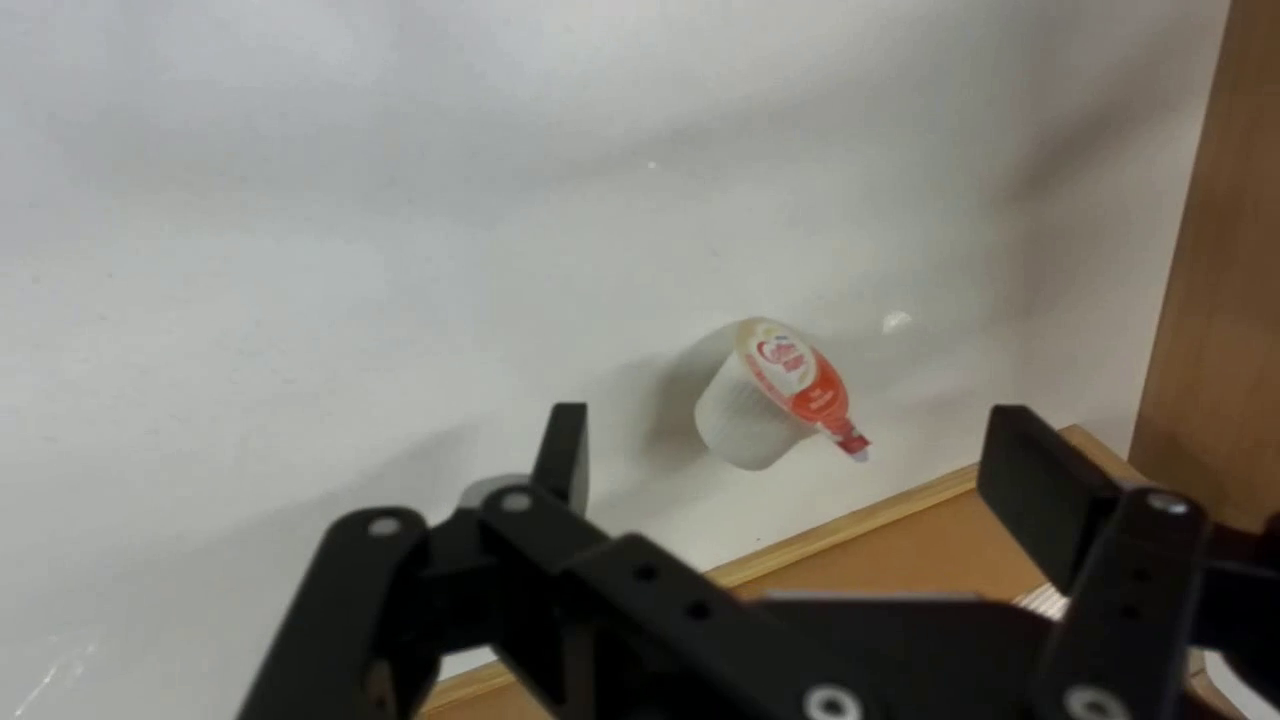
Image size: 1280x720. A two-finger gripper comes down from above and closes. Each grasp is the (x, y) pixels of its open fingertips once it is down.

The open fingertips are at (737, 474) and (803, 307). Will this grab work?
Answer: Yes

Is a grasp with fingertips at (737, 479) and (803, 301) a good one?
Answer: Yes

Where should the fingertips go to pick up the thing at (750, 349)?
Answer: [[673, 461], [854, 330]]

